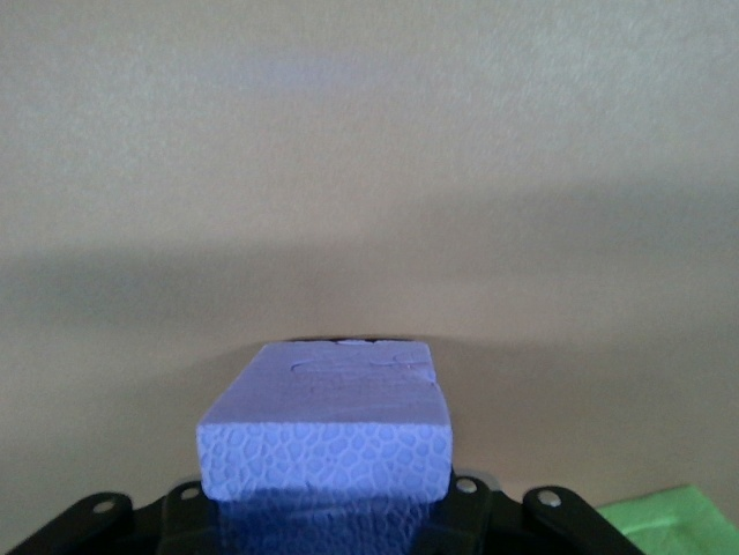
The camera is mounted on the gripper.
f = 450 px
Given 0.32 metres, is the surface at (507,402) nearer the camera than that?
Yes

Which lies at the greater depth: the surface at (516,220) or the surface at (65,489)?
The surface at (65,489)

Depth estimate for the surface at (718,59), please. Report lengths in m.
0.14 metres

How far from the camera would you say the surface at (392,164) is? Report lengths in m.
0.15 metres

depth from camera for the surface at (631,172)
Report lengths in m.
0.15 metres

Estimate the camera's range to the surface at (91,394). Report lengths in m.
0.17 metres

